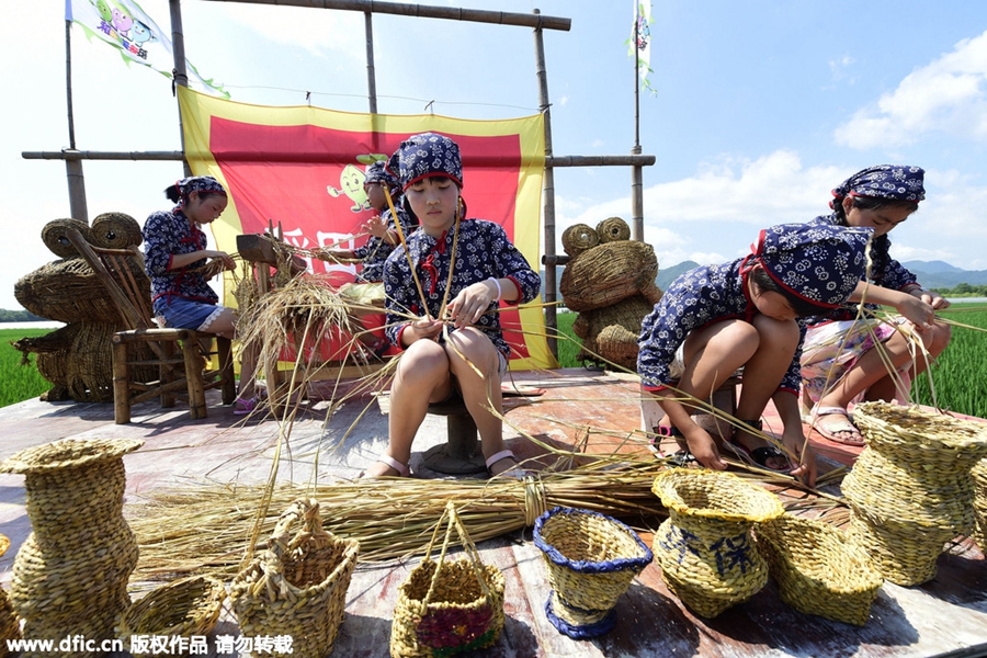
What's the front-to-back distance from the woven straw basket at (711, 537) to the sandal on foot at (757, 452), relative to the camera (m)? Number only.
0.546

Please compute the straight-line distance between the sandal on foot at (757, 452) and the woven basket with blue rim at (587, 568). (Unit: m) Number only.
0.813

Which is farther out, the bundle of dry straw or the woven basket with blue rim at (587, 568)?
bundle of dry straw

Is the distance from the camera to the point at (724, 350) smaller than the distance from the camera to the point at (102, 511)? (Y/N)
N

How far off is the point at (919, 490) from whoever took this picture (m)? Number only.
0.807

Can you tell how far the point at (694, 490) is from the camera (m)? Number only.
0.922

